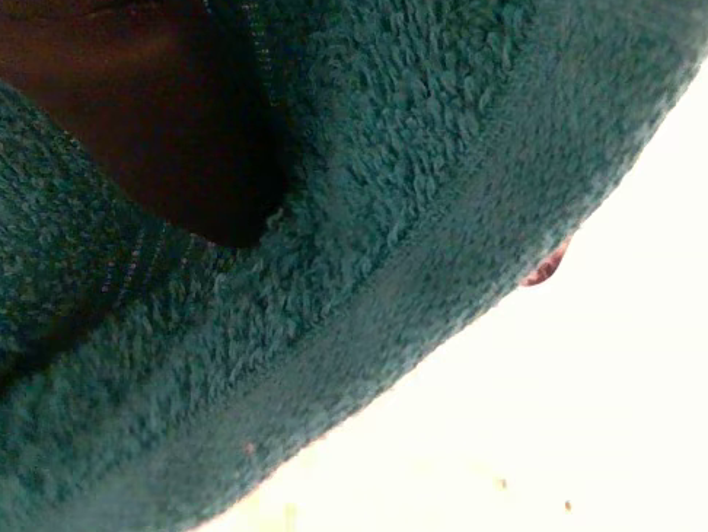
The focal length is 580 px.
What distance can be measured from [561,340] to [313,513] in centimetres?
29.2

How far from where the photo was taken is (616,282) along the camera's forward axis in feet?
1.890

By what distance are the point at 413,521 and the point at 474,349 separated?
0.561 ft

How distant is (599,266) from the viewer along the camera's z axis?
0.580 metres

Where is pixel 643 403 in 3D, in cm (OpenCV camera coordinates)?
(28.0, 13.3, 55.6)

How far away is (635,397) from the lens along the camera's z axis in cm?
55.7

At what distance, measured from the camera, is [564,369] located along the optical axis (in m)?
0.568

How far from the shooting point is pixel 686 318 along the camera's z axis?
22.23 inches

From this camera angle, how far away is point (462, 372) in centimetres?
56.8

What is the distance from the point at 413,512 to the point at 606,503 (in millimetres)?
181

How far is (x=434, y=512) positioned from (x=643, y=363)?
0.249 meters

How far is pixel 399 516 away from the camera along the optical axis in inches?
20.34

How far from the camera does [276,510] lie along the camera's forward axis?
0.513 metres

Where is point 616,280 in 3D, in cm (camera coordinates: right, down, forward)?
(26.3, 1.5, 57.6)

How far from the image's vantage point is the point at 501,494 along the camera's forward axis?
1.733ft

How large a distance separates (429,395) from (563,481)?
146 millimetres

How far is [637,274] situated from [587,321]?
6.8 centimetres

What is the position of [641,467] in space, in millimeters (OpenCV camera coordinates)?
(271, 190, 541)
